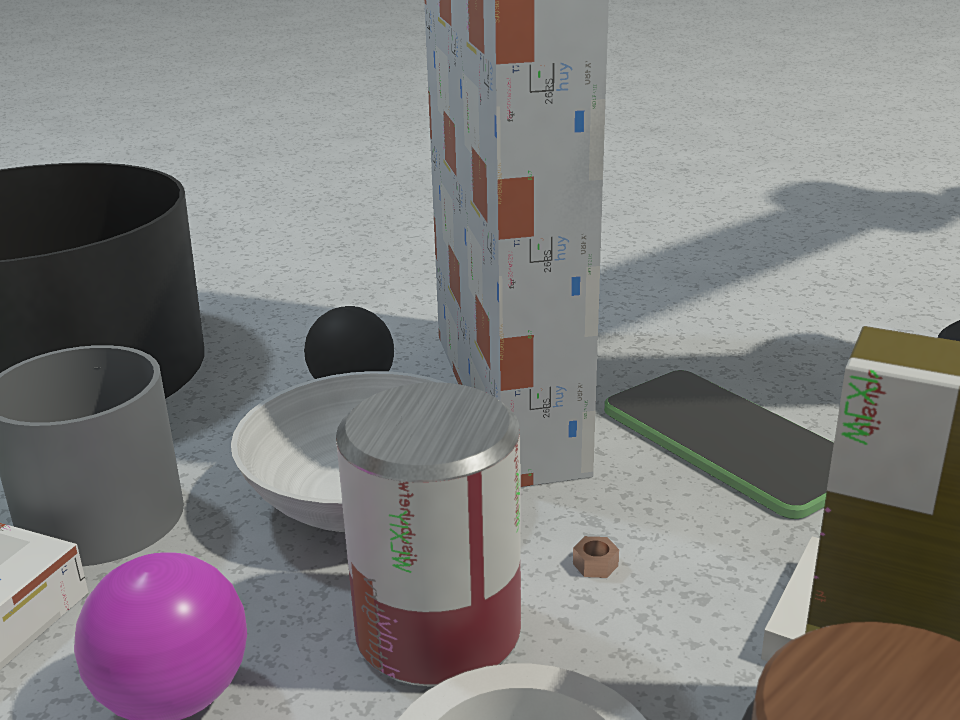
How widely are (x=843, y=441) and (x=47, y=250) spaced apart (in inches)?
24.47

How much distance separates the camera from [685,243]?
90.4 cm

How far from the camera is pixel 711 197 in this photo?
101.4 cm

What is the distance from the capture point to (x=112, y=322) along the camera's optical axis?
0.623 meters

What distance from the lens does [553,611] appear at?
0.482 m

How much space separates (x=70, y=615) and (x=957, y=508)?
0.382 meters

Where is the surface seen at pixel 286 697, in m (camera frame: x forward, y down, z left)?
(0.437, 0.141, 0.081)

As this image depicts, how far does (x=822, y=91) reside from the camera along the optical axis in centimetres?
140.5

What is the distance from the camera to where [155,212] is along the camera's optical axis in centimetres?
74.4

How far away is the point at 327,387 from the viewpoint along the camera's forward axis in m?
0.603

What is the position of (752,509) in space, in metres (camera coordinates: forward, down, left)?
(0.550, 0.079, -0.143)

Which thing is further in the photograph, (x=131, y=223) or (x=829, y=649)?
(x=131, y=223)

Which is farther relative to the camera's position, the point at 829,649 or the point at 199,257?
the point at 199,257

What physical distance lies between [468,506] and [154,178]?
439 mm

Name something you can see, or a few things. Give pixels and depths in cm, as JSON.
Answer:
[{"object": "phone", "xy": [730, 440], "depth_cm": 59.7}, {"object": "ball", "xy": [160, 637], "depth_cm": 39.2}]

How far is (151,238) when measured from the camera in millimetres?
631

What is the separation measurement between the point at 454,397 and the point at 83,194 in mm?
445

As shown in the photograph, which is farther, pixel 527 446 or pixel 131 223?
pixel 131 223
